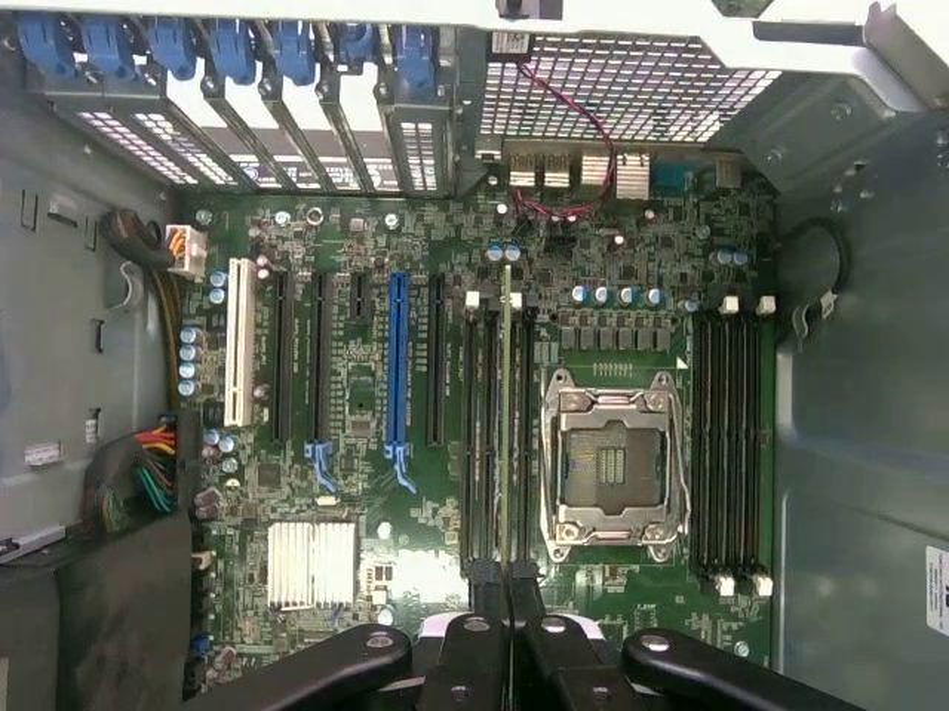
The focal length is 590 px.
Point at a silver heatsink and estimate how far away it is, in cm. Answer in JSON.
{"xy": [312, 562], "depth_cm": 30.0}
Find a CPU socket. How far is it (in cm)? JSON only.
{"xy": [614, 464], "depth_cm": 31.2}
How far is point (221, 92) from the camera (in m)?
0.21
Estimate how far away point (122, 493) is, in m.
0.25
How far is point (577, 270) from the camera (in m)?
0.32
